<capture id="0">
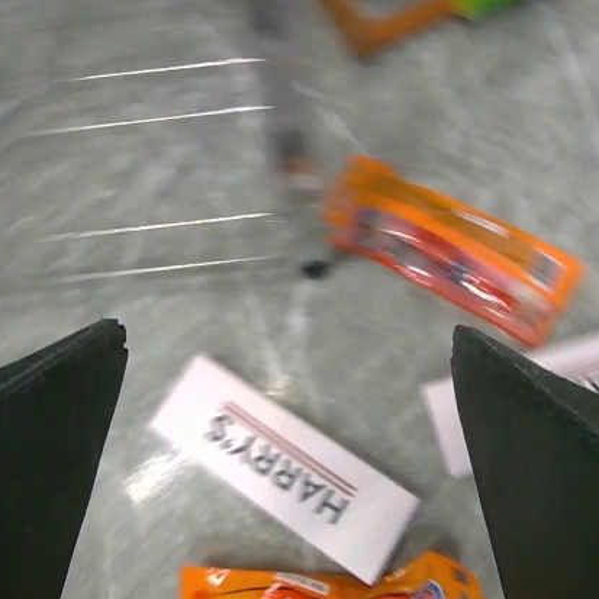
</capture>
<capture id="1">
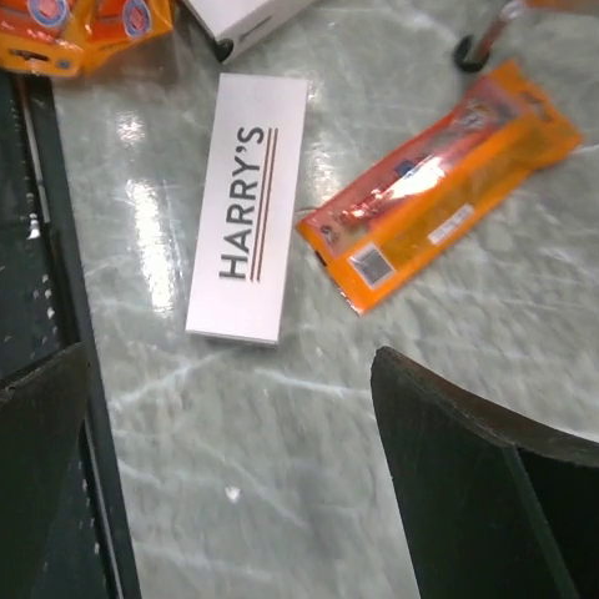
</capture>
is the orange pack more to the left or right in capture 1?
Right
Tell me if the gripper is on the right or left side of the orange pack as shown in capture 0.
Left
